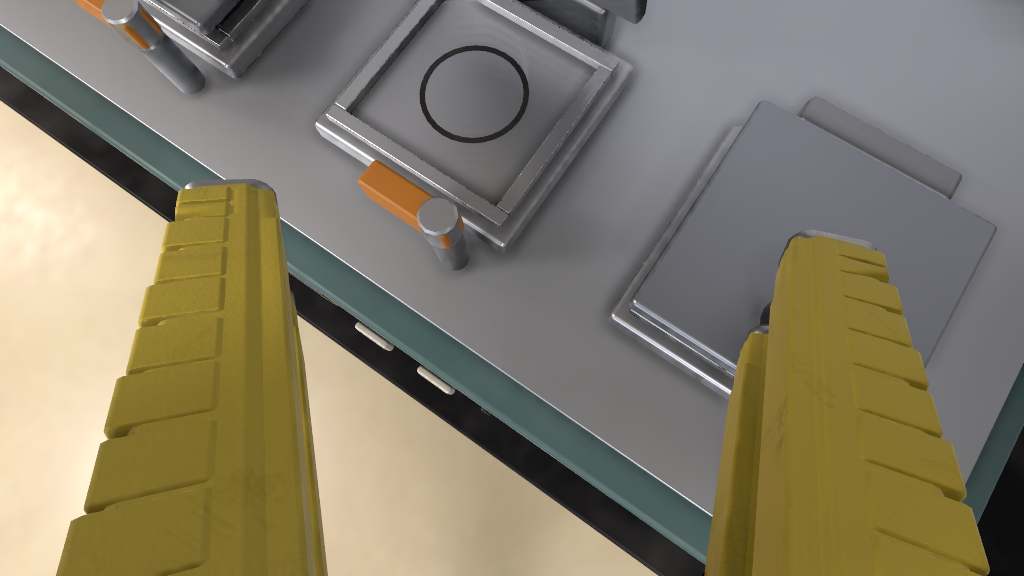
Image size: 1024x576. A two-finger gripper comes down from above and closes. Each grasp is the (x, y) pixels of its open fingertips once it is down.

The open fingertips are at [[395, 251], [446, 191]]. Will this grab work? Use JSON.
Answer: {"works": true}

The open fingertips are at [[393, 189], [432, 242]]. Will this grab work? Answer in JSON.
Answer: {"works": false, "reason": "too_narrow"}

